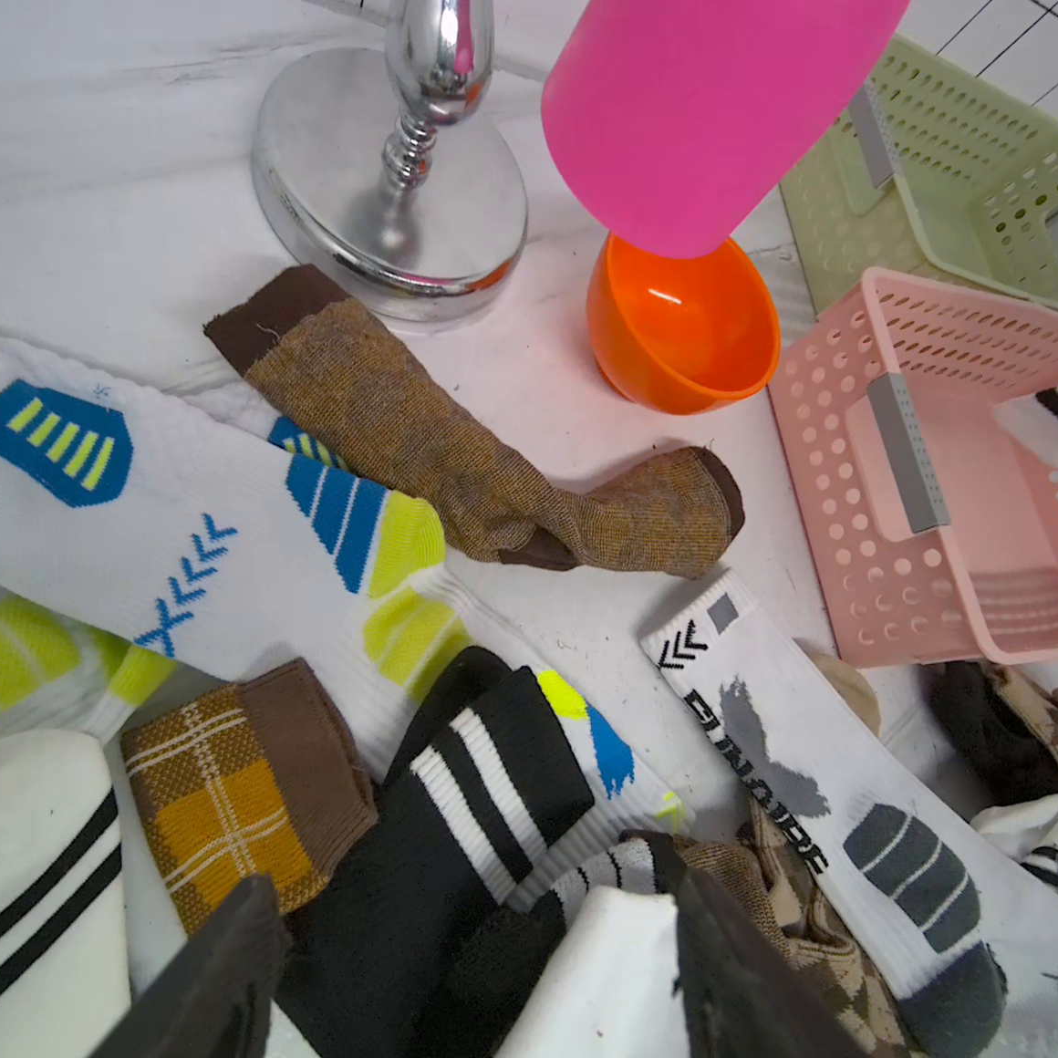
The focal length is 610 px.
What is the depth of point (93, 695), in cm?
19.9
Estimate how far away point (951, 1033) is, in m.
0.265
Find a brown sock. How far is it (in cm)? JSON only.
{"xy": [300, 339], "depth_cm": 24.5}
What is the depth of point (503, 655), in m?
0.262
